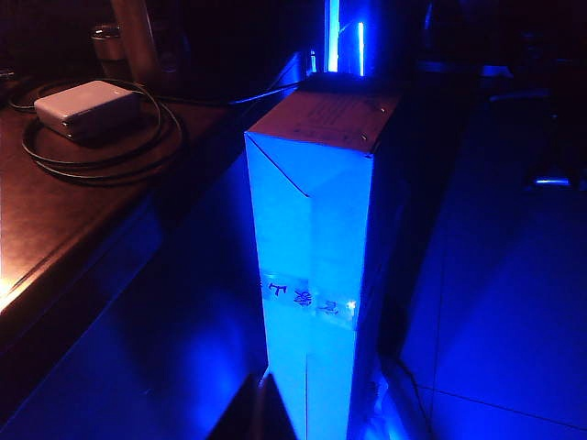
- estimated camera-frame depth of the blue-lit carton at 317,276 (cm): 41.7
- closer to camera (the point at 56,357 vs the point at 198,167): point at 56,357
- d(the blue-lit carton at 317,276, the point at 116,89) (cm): 30.0
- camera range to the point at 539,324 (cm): 114.7
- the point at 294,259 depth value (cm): 41.7
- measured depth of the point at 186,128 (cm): 43.8
